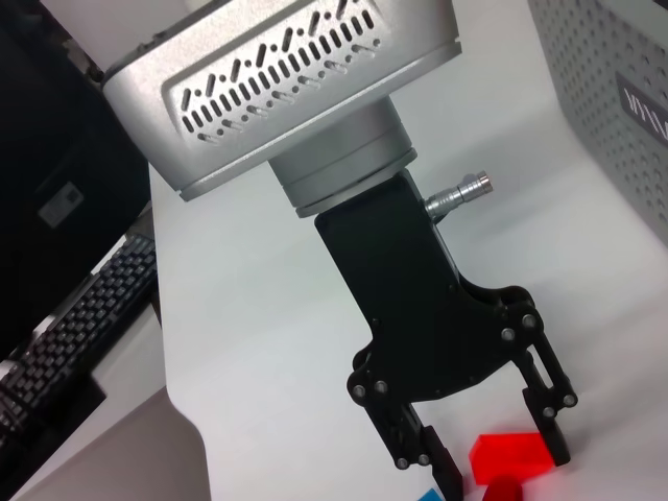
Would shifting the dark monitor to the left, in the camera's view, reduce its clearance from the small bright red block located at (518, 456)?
no
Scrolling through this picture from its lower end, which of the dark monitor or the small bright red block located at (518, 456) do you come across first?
the small bright red block
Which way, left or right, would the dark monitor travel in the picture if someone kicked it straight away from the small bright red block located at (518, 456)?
left
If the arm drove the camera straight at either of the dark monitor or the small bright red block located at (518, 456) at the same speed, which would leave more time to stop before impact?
the dark monitor
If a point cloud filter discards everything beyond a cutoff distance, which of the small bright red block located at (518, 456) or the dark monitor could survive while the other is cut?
the small bright red block
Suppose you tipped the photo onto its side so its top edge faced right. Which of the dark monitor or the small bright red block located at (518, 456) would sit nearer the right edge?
the dark monitor
